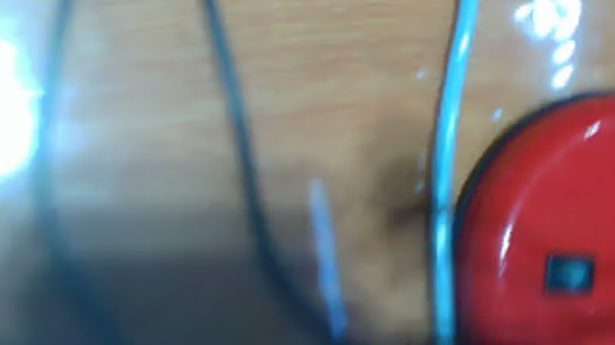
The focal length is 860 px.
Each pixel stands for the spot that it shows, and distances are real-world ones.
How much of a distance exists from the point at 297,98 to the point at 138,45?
0.053 meters

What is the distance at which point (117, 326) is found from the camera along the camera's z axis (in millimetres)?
275

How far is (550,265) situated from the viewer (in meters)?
0.294

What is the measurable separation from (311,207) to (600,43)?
13.3 cm

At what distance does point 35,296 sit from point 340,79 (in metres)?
0.117

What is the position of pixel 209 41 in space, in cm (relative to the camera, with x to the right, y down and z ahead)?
(-3.1, -4.2, 28.1)

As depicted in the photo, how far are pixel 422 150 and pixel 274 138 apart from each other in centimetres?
5.4

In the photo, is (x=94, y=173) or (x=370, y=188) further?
(x=370, y=188)

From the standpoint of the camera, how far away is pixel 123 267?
0.904 feet

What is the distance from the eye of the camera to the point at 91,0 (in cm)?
27.0

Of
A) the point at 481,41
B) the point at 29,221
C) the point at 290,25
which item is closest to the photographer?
the point at 29,221

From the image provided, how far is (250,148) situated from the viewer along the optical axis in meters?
0.286

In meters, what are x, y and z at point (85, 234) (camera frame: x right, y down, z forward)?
(-0.067, 0.019, 0.272)

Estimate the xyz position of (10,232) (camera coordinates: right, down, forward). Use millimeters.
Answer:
(-86, 18, 266)

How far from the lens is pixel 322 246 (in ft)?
0.969

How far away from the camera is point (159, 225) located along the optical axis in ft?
0.915

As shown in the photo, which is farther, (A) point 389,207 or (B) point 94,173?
(A) point 389,207

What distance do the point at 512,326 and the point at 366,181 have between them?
71 mm

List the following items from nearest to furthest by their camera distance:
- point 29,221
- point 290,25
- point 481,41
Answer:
point 29,221
point 290,25
point 481,41

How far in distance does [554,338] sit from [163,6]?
0.172 metres

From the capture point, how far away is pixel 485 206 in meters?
0.297

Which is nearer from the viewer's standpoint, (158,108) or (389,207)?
(158,108)

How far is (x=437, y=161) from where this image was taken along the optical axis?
0.996ft
